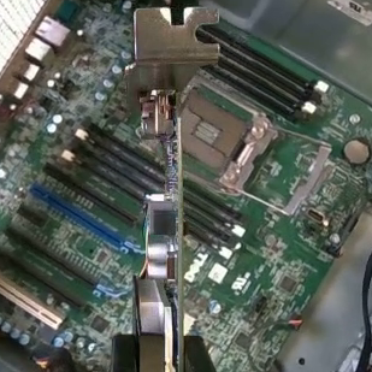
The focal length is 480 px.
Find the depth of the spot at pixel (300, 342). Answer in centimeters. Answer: 40.6 centimeters
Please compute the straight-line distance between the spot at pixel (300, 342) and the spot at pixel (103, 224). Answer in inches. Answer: 7.4 inches
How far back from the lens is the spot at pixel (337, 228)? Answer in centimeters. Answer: 40.2 centimeters
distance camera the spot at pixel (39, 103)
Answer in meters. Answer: 0.380 meters
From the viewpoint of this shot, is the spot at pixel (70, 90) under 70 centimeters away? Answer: yes
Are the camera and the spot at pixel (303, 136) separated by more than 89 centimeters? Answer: no
